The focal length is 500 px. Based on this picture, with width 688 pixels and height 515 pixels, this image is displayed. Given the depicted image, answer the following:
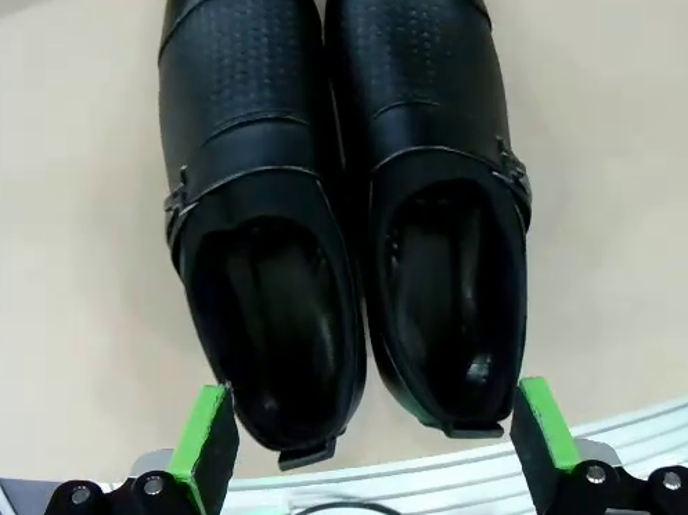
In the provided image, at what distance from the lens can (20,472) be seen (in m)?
0.30

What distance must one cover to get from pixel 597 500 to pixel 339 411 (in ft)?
0.39

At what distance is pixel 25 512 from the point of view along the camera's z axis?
4.253 feet

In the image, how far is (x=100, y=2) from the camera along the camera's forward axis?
0.24 m

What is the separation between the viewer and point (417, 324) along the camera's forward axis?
194 millimetres

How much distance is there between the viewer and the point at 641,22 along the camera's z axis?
25.2cm

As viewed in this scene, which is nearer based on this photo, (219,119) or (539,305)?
(219,119)

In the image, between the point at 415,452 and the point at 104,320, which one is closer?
the point at 104,320

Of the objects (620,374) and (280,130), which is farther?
(620,374)

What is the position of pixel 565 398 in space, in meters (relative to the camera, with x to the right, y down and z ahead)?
(0.145, 0.093, 0.300)

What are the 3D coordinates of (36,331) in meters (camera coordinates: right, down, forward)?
(-0.196, 0.047, 0.276)

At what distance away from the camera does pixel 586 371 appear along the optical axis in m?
0.30

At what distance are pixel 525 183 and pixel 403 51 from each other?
74mm

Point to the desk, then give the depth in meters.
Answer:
[61,262], 0.268 meters

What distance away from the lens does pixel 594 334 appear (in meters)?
0.29

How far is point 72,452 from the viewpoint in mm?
293

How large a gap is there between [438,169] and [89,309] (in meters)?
0.22

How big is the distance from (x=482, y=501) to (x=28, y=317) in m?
0.46
